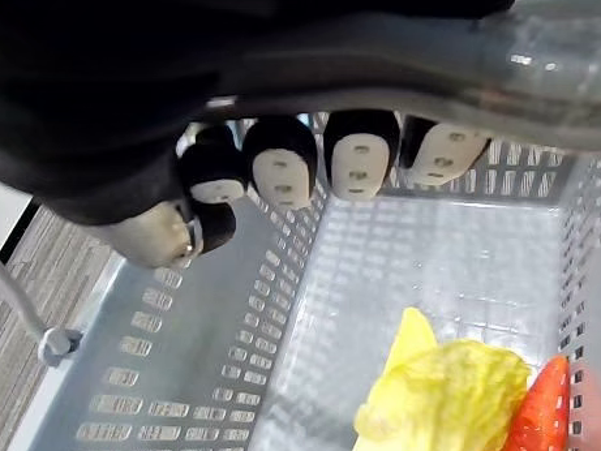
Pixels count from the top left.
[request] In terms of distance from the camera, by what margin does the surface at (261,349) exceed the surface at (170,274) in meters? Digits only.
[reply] 0.103
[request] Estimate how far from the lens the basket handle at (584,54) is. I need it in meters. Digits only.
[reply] 0.053
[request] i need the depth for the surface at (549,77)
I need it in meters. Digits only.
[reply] 0.054
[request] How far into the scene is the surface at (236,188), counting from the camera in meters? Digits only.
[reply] 0.094
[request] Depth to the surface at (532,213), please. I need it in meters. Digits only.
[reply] 0.333
